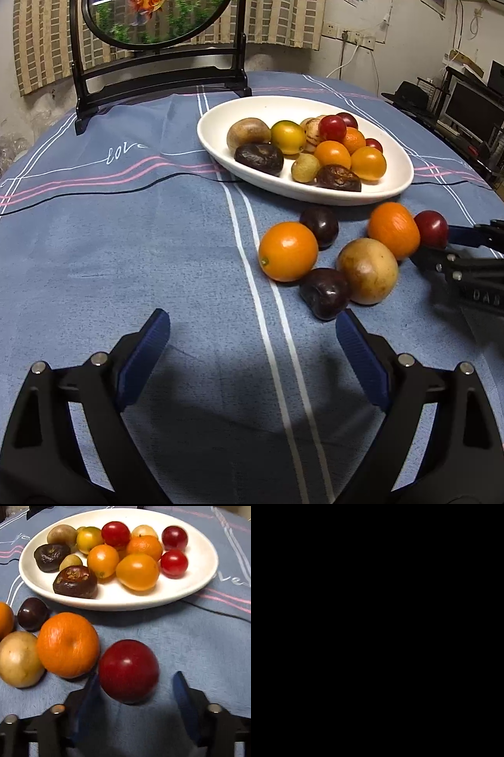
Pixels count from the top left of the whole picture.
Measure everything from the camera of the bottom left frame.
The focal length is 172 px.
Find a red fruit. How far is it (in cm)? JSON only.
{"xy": [128, 670], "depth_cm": 9.5}
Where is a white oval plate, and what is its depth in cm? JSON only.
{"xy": [111, 605], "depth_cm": 12.2}
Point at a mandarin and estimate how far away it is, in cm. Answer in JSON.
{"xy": [68, 644], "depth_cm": 10.2}
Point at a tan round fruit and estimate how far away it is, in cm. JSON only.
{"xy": [18, 659], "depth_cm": 9.9}
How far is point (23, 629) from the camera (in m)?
0.142
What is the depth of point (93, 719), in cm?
10.6
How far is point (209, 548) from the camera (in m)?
0.196
